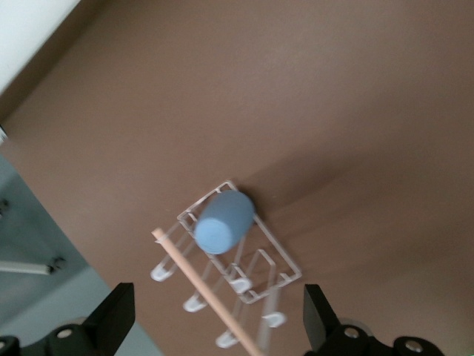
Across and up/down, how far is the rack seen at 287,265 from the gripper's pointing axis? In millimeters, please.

Right: 103 mm, down: 134 mm.

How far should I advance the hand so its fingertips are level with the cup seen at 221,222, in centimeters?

21.9 cm.

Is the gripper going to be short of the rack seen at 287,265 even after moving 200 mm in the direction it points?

Yes.

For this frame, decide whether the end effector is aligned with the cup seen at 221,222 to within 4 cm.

Yes.

